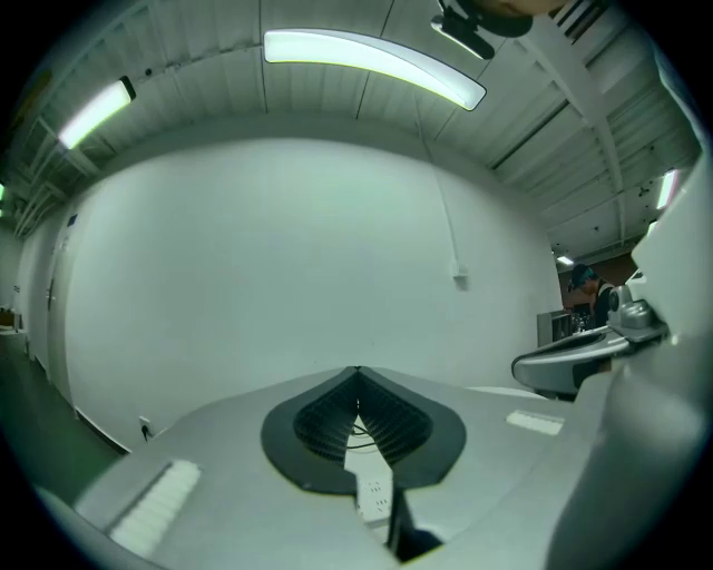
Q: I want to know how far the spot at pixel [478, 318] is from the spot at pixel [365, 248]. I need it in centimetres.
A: The distance separating the spot at pixel [478, 318] and the spot at pixel [365, 248] is roughly 77.1 cm.
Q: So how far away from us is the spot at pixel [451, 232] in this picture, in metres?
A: Measured from the camera, the spot at pixel [451, 232] is 0.930 m away.
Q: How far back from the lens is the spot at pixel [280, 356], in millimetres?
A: The camera sees the spot at pixel [280, 356] at a depth of 601 mm.
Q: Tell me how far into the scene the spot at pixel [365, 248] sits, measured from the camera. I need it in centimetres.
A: Seen from the camera, the spot at pixel [365, 248] lies at a depth of 77.6 cm.
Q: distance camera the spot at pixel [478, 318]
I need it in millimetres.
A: From the lens, the spot at pixel [478, 318] is about 849 mm away.
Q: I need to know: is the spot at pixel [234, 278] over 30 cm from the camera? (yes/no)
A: yes
